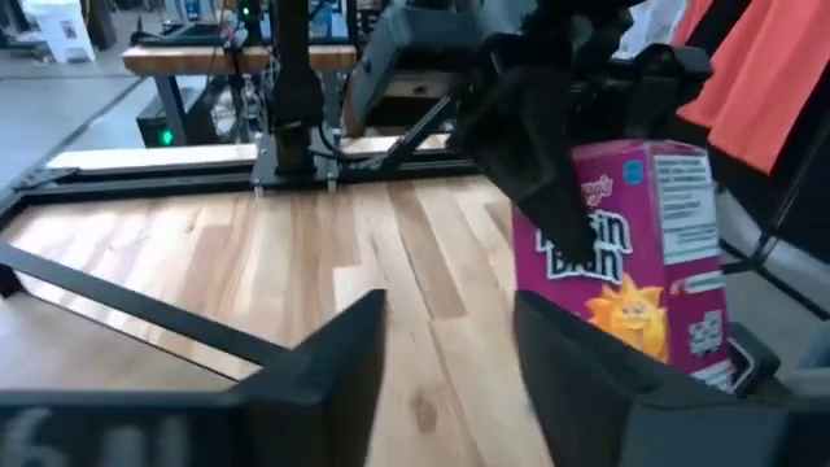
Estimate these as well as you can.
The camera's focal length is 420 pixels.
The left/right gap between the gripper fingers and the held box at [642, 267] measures 71 mm to the right.
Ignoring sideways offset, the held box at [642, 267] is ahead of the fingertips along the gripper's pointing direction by 41 mm.
